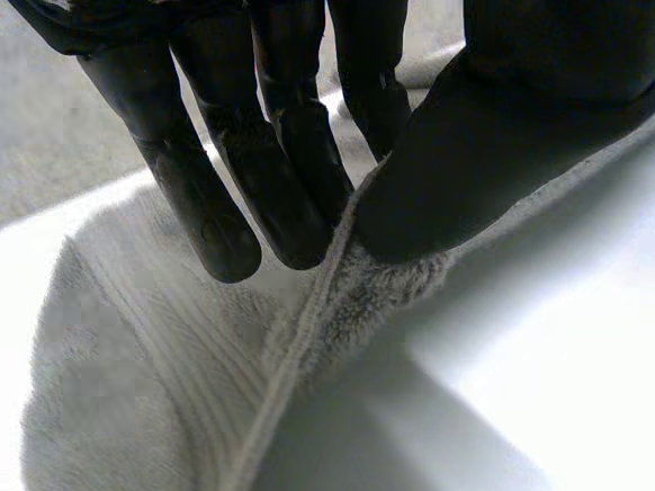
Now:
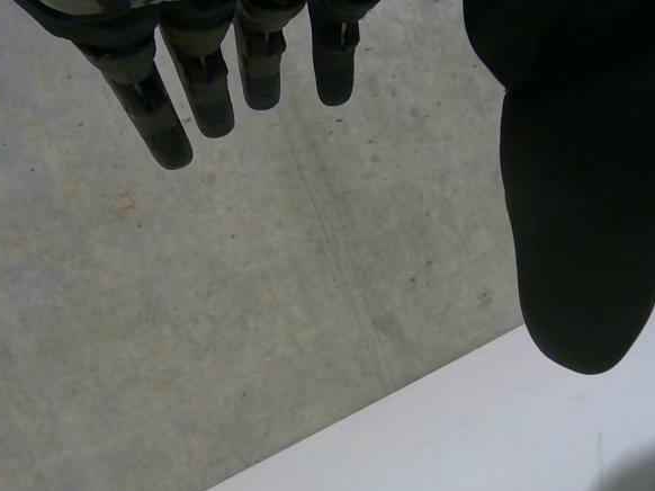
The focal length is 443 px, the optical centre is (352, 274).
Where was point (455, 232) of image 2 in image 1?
out of view
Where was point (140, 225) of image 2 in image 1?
out of view
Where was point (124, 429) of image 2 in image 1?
out of view
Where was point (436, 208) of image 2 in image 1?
out of view
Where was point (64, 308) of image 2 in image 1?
out of view
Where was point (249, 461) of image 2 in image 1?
[91, 184]
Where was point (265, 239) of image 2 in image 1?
out of view
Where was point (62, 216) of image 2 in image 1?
out of view
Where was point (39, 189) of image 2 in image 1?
out of view
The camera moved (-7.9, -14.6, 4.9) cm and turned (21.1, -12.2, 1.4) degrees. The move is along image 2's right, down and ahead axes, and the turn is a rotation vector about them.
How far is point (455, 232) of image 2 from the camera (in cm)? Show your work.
In image 1: out of view, so can't triangulate
Depth ≈ 73.3 cm
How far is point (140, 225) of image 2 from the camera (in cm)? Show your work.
In image 1: out of view, so can't triangulate
Depth ≈ 59.5 cm
